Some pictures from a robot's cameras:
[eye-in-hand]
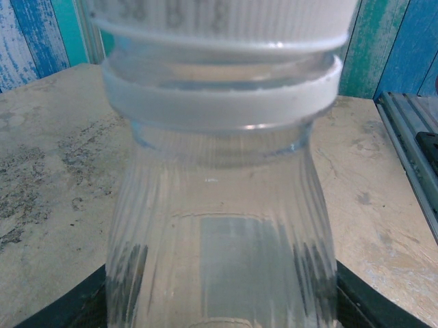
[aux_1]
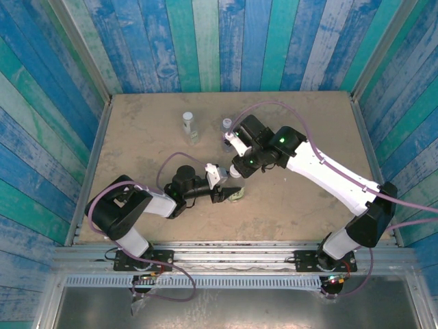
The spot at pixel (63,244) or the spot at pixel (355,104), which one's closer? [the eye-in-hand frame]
the spot at pixel (63,244)
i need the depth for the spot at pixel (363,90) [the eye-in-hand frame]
~59.6 cm
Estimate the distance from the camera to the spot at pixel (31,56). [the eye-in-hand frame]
~57.9 cm
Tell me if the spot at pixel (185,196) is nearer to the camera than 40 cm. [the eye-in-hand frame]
yep
